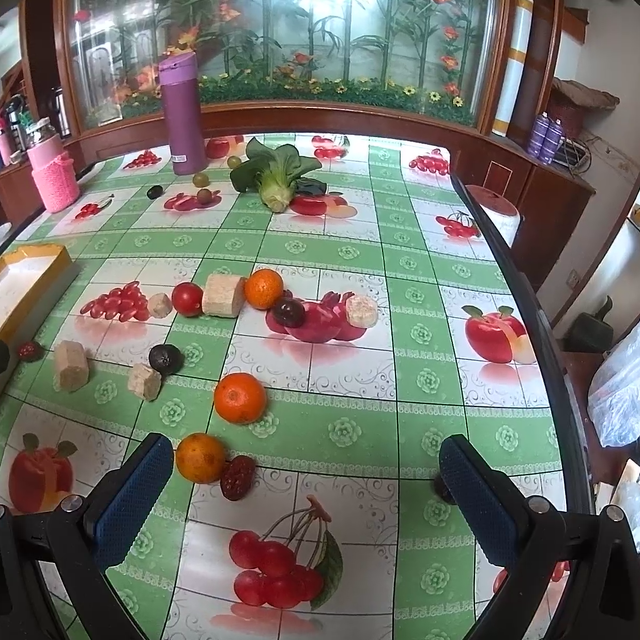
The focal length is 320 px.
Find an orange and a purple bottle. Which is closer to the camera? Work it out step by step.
Orange: pixel (239, 400), depth ≈ 19.8 cm
Purple bottle: pixel (187, 139), depth ≈ 42.1 cm
Comparison: 19.8 < 42.1
Closer: orange
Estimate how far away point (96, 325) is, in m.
0.262
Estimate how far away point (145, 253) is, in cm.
32.9
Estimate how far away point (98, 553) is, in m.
0.052
